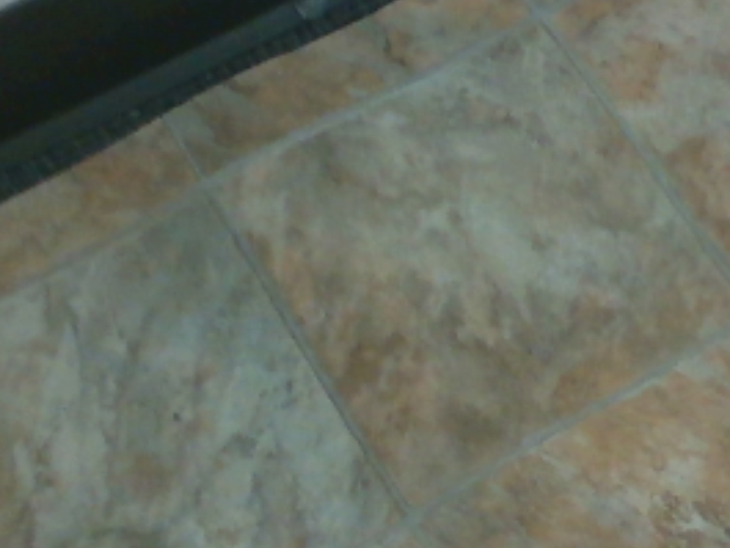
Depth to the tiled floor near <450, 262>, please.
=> 795 millimeters.
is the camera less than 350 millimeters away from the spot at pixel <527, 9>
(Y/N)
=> N.
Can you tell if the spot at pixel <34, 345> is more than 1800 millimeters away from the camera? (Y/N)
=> N.
